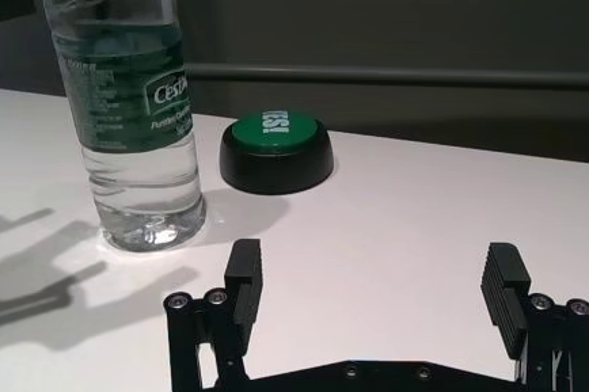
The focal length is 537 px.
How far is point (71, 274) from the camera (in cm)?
29.5
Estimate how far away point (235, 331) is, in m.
0.136
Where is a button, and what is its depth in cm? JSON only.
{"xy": [277, 146], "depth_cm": 36.4}
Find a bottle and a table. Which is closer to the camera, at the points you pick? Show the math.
Bottle: pixel (125, 62), depth ≈ 25.5 cm
Table: pixel (512, 199), depth ≈ 36.3 cm
Comparison: 25.5 < 36.3
Closer: bottle
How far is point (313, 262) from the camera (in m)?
0.305
